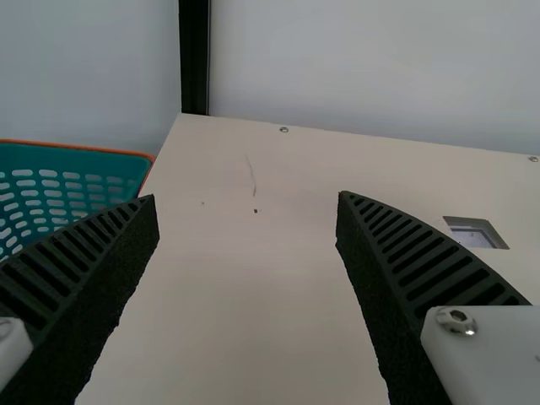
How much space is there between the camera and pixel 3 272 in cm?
8.3

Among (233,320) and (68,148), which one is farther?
(68,148)

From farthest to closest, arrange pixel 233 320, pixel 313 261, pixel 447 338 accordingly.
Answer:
pixel 313 261
pixel 233 320
pixel 447 338

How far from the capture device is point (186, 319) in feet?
0.84

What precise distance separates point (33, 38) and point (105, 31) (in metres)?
0.12

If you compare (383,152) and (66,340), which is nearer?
(66,340)

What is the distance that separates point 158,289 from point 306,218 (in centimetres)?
17.2

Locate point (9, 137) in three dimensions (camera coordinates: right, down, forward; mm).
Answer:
(-485, -110, 607)

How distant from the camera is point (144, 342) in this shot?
0.777 feet

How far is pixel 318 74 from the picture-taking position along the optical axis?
0.53 metres

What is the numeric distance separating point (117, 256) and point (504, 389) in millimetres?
100

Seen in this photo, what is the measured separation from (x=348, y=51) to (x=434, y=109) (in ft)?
0.62

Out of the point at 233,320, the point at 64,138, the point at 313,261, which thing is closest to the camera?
the point at 233,320

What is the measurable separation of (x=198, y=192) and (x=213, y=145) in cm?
10.8

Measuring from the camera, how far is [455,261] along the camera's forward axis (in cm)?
8.7

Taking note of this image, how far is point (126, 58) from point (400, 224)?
0.55 m

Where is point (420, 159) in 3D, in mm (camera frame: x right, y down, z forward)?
(232, -58, 506)

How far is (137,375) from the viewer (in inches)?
8.61

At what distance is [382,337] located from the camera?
0.09 m

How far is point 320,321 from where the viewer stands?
26.9 cm

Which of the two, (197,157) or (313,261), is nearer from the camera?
(313,261)

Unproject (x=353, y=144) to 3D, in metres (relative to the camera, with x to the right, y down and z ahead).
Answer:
(0.129, -0.082, 0.514)

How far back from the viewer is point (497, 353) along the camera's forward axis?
0.06 metres
